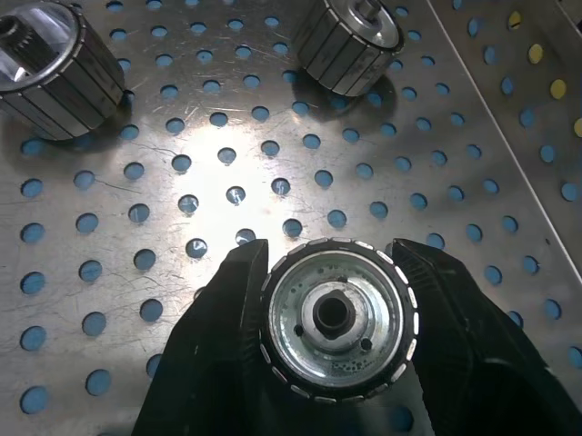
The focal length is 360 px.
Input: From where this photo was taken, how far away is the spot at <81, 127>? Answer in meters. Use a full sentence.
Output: Measured from the camera, the spot at <81, 127> is 0.109 meters away.
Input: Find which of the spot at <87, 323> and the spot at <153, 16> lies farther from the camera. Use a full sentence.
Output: Between the spot at <87, 323> and the spot at <153, 16>, the greater distance from the camera belongs to the spot at <153, 16>.
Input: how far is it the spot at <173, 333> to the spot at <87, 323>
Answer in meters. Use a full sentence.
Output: The distance separating the spot at <173, 333> and the spot at <87, 323> is roughly 0.038 meters.
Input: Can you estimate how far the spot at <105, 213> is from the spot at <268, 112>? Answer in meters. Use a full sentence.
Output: A string stretched from the spot at <268, 112> to the spot at <105, 213> would measure 0.063 meters.
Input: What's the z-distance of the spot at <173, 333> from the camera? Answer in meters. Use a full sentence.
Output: The picture puts the spot at <173, 333> at a depth of 0.073 meters.
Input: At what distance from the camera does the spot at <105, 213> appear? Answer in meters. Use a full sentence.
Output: The depth at the spot at <105, 213> is 0.107 meters.
